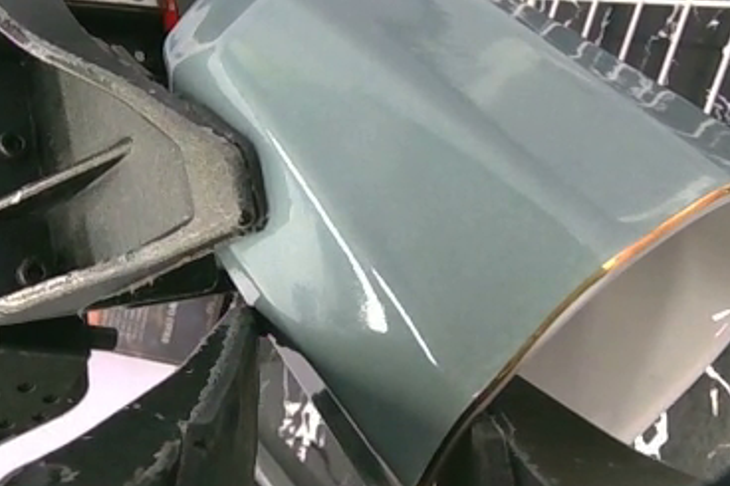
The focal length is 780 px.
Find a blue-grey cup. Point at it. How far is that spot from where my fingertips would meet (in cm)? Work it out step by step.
Where the fingertips would meet: pixel (347, 324), depth ≈ 14.9 cm
Blue-grey cup: pixel (500, 209), depth ≈ 10.7 cm
Ahead = object depth − fingertip depth = 10.7 − 14.9 = -4.2 cm
Right of the fingertips ≈ 2.2 cm
Down from the fingertips ≈ -2.1 cm
Total distance = √(ahead² + right² + down²) = √((-4.2)² + 2.2² + (-2.1)²) = 5.2 cm
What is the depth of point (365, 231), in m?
0.116
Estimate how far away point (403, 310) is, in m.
0.109
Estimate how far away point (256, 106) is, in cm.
13.3
